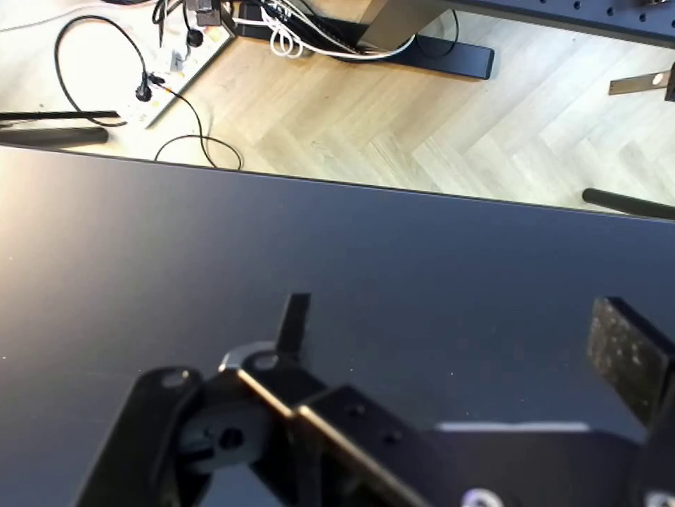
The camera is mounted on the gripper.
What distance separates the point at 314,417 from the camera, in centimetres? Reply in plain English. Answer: From where the picture was taken, the point at 314,417 is about 9.0 centimetres away.
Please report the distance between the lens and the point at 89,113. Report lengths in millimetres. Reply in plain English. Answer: From the lens, the point at 89,113 is about 1277 millimetres away.
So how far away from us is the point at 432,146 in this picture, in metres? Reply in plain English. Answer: The distance between the lens and the point at 432,146 is 1.360 metres.
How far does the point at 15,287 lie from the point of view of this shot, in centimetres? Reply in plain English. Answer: The z-distance from the camera to the point at 15,287 is 55.4 centimetres.
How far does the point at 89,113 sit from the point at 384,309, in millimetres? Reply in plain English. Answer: The point at 89,113 lies at a distance from the point at 384,309 of about 1031 millimetres.
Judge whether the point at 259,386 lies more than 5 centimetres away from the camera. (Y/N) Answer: Y
